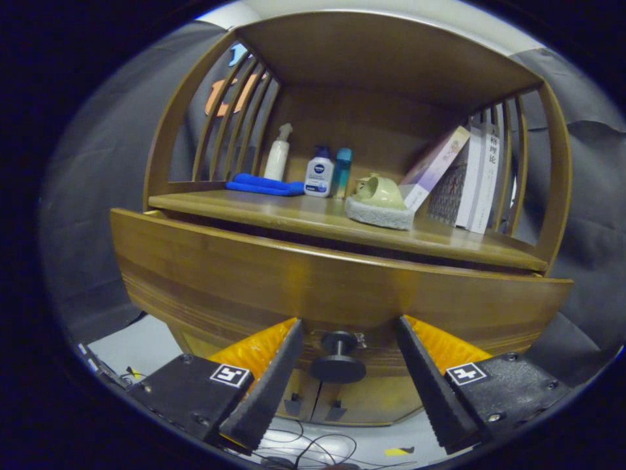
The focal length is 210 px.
Q1. Estimate depth: the drawer @ [332, 287]. Give it in meters. Answer in JSON.
A1. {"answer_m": 0.138}

Q2. Depth check: is the spot at [354, 137] in front of the spot at [465, 334] from the camera's point of view? Answer in JSON.
A2. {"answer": false}

Q3. Which is more close to camera, the spot at [364, 218] or the spot at [261, 183]? Answer in JSON.
A3. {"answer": "spot at [364, 218]"}

Q4. Where along the depth axis is the spot at [263, 125], counting from the camera in meters? Answer in JSON.
A4. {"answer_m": 0.476}

Q5. Is the spot at [376, 222] in excess of 0.41 m from the lens? Answer in JSON.
A5. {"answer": false}

Q6. Between the drawer @ [332, 287] and the spot at [376, 222], how far is it in meters? Answer in JSON.
A6. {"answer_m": 0.106}

Q7. What's the depth to the spot at [495, 198] in meters? Answer in JSON.
A7. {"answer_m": 0.275}

